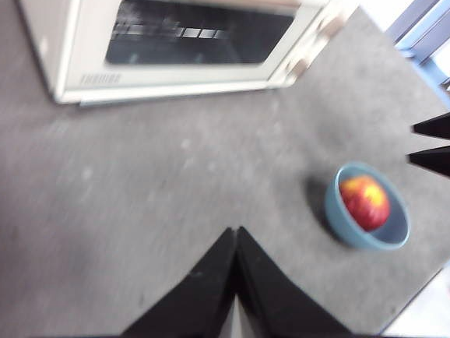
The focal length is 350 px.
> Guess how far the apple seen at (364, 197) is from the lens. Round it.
45 centimeters
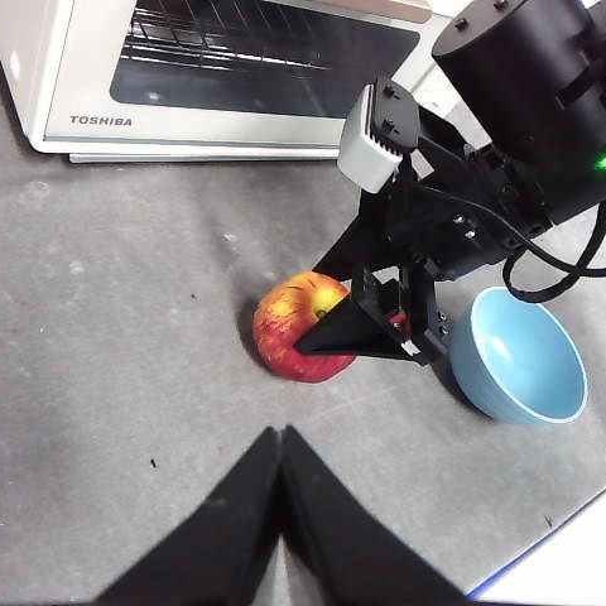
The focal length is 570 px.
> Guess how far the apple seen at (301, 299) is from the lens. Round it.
38 centimeters
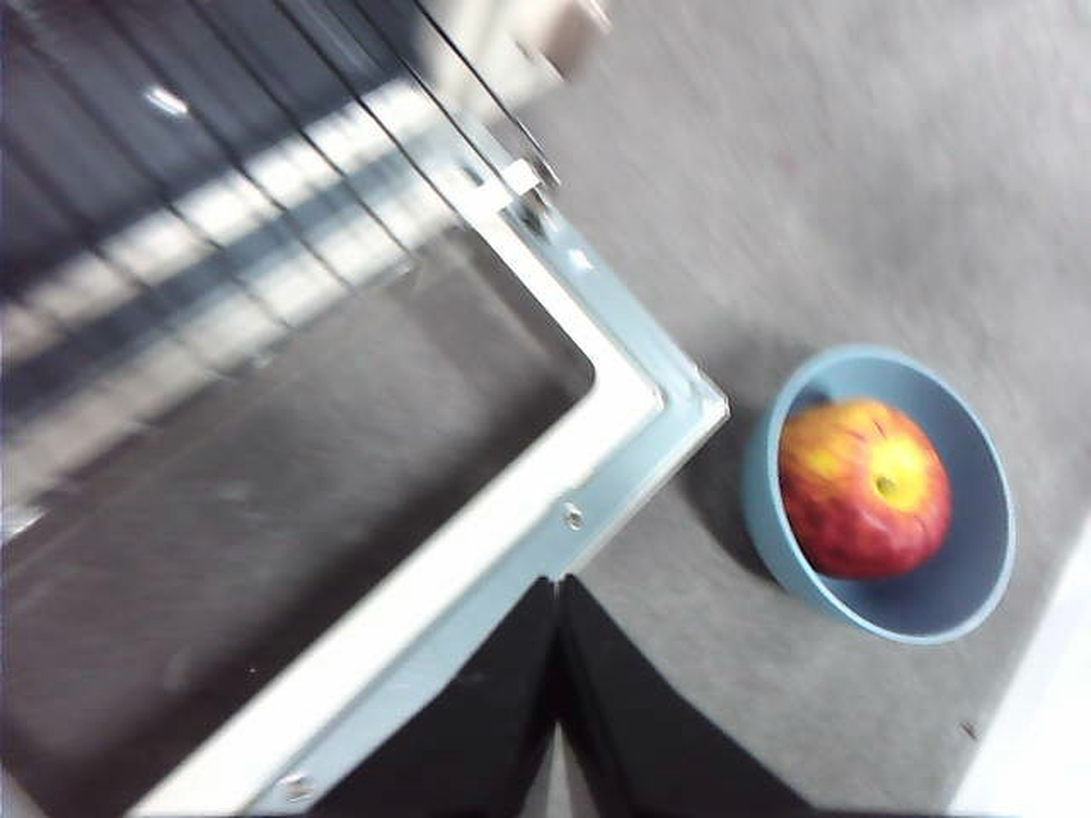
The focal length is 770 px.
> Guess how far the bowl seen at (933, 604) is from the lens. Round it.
33 centimeters
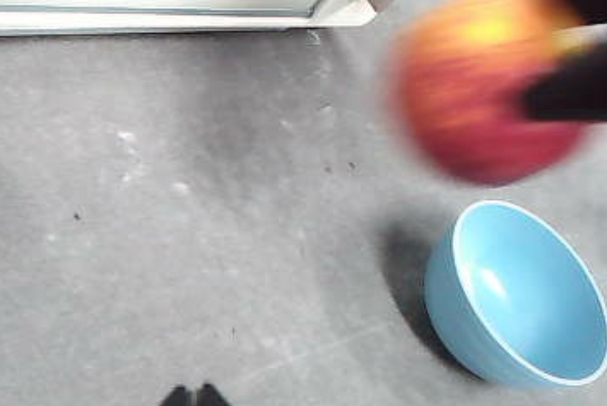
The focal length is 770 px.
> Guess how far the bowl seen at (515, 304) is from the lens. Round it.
52 centimeters
